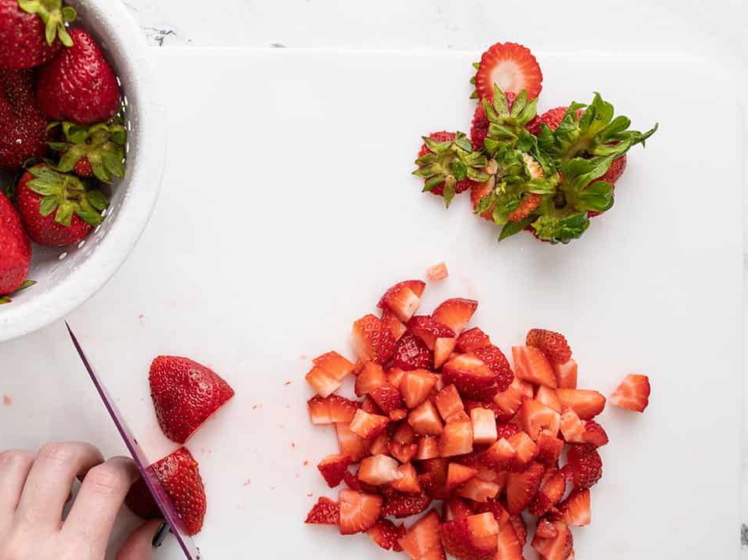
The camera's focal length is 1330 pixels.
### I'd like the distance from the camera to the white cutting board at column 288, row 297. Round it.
65 cm.

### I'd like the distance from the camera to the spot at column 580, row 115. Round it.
64 cm.

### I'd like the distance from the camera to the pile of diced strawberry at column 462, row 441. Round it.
63 cm.

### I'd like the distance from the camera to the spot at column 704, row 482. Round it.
67 cm.

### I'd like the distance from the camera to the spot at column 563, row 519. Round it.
65 cm.

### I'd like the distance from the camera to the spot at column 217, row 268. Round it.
65 cm.

